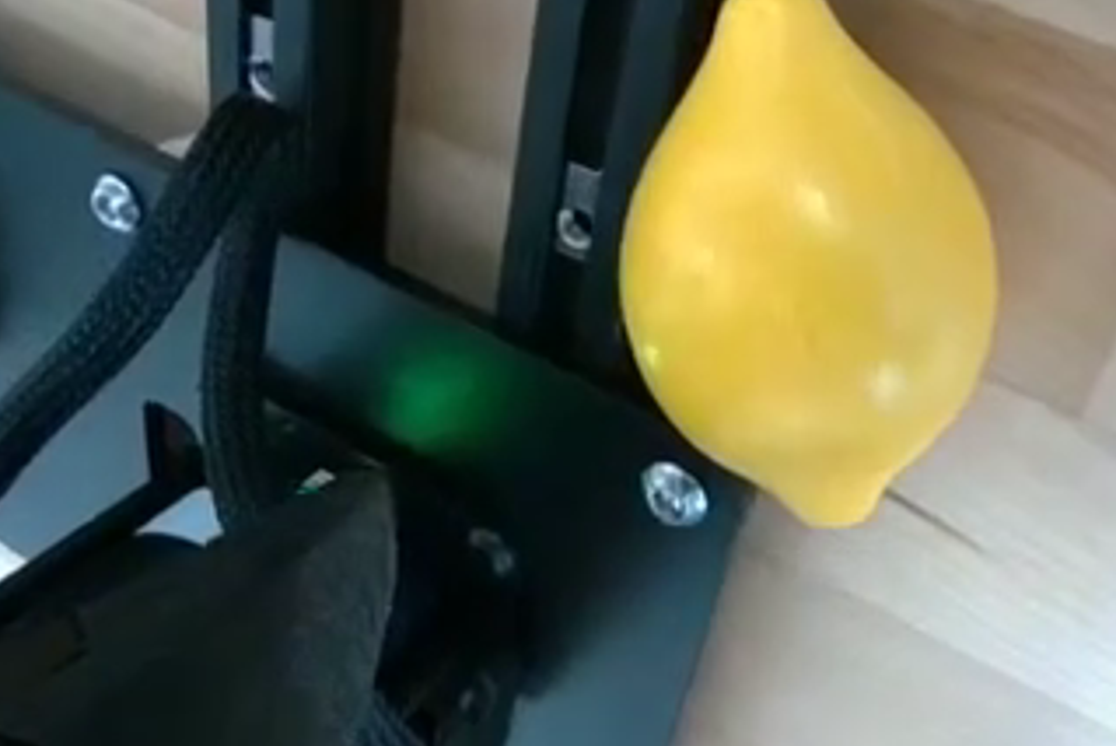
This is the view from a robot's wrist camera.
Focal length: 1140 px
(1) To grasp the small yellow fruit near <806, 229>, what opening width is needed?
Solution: 4.8 cm
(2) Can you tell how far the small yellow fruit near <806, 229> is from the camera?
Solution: The camera is 12.4 cm from the small yellow fruit near <806, 229>.
